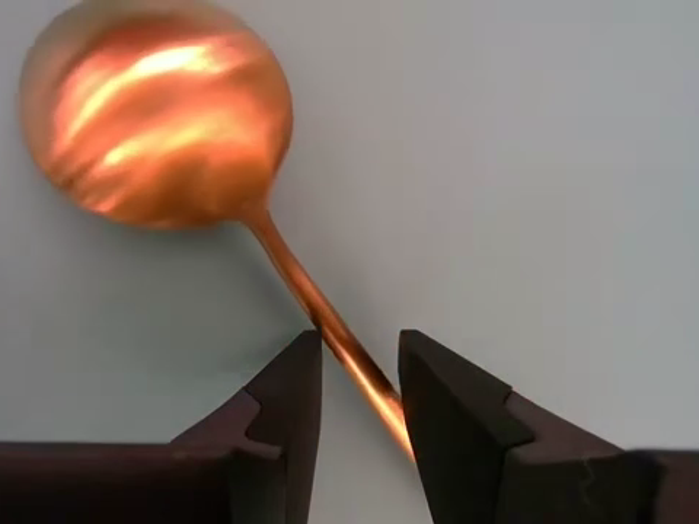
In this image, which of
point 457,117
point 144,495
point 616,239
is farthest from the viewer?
point 616,239

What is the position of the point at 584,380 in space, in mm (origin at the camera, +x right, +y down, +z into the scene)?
(71, 36, 147)

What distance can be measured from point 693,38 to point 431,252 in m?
0.123

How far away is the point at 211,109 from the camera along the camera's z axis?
0.084 meters

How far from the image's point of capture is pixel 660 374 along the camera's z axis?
0.530 feet

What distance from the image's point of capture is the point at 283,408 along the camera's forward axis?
6.6 centimetres

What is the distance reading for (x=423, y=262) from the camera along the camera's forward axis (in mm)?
123

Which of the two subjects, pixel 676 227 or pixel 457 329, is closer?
pixel 457 329

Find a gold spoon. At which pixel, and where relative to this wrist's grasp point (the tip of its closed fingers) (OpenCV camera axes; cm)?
[158, 115], offset (-3.5, -4.6, -3.0)

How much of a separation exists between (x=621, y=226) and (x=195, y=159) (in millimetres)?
131

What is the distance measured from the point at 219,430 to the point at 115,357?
4.6 cm

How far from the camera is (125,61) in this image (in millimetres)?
78

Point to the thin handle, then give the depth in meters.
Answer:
(332, 332), 0.103 meters

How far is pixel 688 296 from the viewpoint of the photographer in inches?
6.55

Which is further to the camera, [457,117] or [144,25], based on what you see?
[457,117]

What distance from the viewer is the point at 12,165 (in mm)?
85

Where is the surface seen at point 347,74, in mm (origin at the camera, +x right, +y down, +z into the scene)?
(-1, -45, 113)

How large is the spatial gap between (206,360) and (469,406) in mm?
58

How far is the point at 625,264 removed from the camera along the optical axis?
0.503 feet
